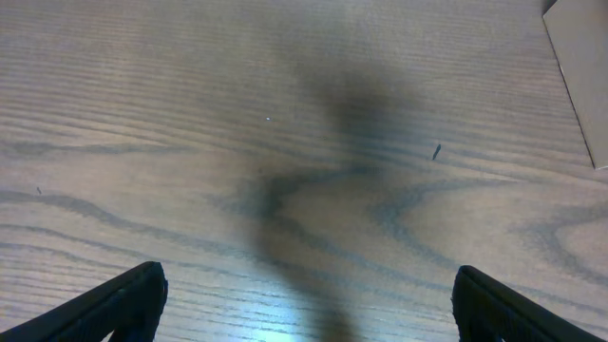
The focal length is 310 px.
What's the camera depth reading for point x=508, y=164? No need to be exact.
9 inches

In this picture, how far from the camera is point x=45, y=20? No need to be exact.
11 inches

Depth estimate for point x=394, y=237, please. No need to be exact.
9 inches

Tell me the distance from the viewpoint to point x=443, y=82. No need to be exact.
10 inches

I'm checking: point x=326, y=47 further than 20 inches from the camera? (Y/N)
N

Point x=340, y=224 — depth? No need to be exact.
9 inches

